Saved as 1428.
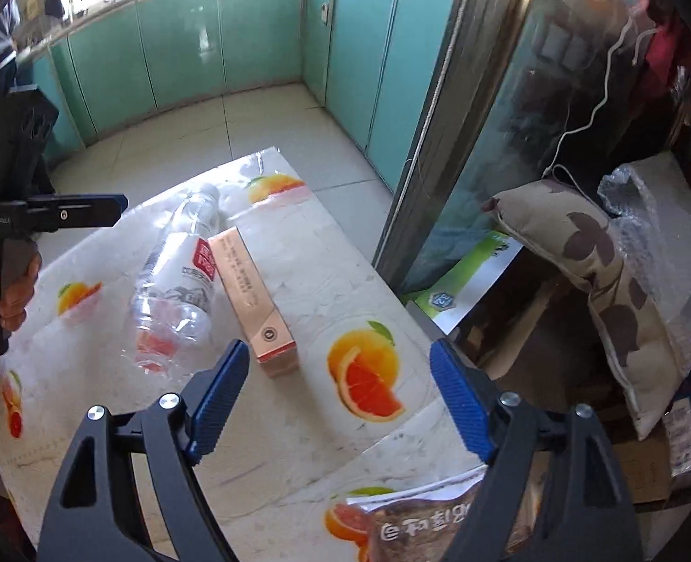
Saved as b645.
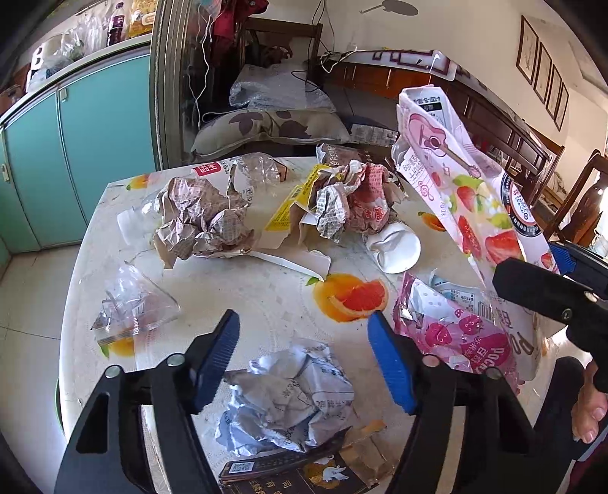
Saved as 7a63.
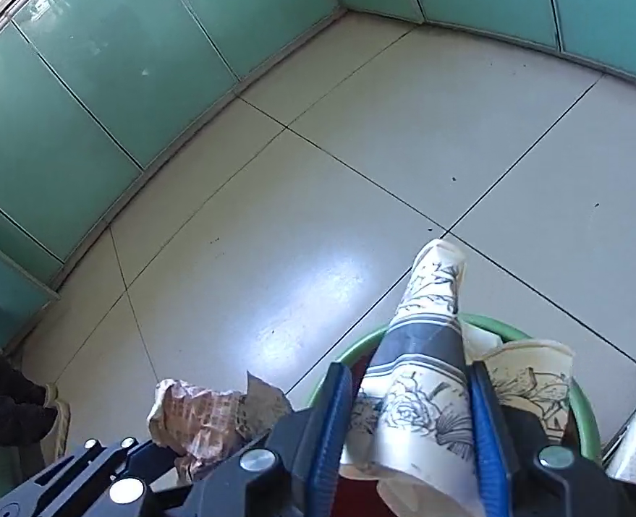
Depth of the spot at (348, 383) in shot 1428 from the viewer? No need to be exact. 182 millimetres
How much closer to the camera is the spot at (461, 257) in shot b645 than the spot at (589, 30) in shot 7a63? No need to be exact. 360 millimetres
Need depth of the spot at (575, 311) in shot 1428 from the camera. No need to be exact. 378 millimetres
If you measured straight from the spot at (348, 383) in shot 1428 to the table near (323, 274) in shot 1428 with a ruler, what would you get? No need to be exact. 84 millimetres
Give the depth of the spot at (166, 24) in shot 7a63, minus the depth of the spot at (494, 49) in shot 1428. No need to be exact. 943 millimetres
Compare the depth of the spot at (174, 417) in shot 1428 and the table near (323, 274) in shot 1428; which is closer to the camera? the spot at (174, 417) in shot 1428
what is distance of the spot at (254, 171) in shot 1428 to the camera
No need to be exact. 258 millimetres
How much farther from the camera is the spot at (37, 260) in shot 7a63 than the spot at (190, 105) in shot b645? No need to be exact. 725 millimetres
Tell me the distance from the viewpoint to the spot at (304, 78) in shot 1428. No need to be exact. 1256 millimetres
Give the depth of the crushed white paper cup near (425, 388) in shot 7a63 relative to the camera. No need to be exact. 103 millimetres
